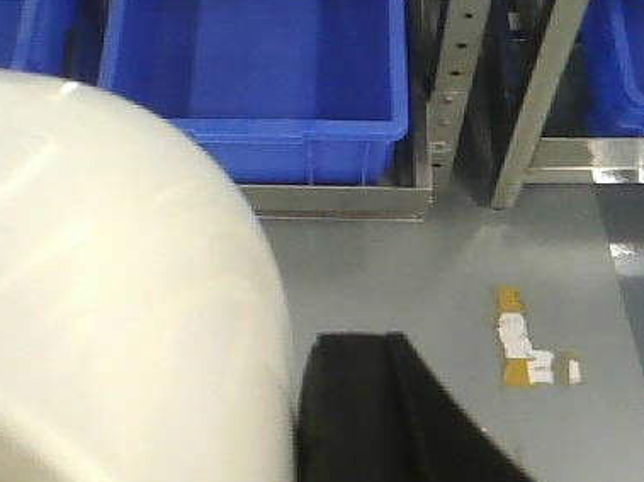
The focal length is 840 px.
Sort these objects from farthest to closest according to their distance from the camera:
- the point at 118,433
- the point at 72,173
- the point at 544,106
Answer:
the point at 544,106 > the point at 72,173 > the point at 118,433

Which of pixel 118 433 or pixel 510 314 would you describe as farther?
pixel 510 314

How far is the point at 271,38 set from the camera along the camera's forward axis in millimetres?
1204

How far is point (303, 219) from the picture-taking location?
4.274ft

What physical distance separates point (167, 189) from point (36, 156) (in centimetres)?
1.7

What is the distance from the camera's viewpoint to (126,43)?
96.6 centimetres

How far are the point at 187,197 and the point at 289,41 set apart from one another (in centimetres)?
113.9

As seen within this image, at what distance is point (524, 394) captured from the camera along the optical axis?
1111mm

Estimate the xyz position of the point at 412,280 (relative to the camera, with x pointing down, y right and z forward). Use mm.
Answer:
(55, 124, 1182)

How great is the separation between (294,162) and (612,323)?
1.525 ft

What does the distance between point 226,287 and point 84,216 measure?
2.0 centimetres

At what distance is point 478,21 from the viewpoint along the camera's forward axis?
0.828 meters

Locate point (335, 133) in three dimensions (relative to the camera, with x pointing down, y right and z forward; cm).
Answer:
(-12.9, 1.7, 100.5)

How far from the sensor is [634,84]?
1.131 metres

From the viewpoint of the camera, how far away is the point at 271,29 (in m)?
1.212

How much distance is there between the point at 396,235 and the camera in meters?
1.216

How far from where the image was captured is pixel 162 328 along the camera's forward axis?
3.55 inches

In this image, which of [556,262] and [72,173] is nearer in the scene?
[72,173]

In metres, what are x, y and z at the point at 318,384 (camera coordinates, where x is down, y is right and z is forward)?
(0.017, 0.000, 0.101)

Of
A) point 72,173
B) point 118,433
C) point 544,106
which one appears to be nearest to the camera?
point 118,433

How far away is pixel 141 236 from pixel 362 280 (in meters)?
1.115

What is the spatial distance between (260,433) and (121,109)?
5.1 centimetres

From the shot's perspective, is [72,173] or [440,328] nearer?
[72,173]
